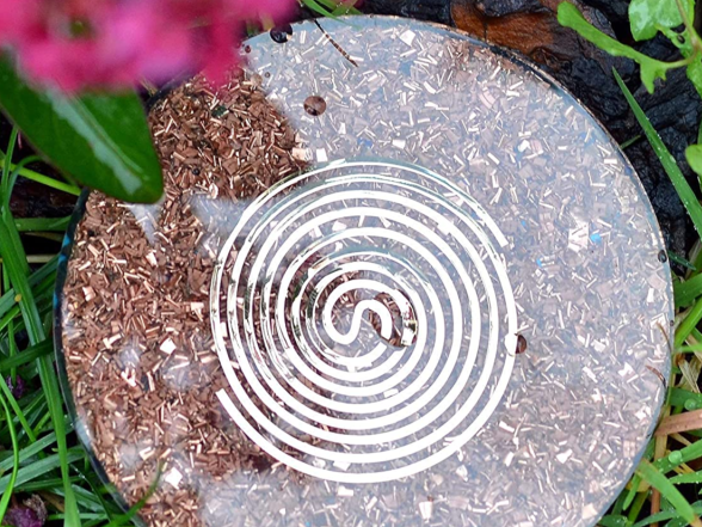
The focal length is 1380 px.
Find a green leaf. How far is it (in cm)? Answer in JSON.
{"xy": [81, 132], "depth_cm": 18.6}
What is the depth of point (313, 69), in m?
0.231
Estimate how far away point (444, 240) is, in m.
0.230
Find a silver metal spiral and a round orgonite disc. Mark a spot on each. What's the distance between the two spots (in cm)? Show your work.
Silver metal spiral: at (363, 320), depth ≈ 22.7 cm
Round orgonite disc: at (370, 323), depth ≈ 22.7 cm
Offset in the image plane ≈ 0.1 cm
Depth offset = 22.7 − 22.7 = 0.0 cm
Distance = √(offset in the image plane² + depth offset²) = √(0.1² + 0.0²) = 0.1 cm
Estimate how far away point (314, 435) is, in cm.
22.2
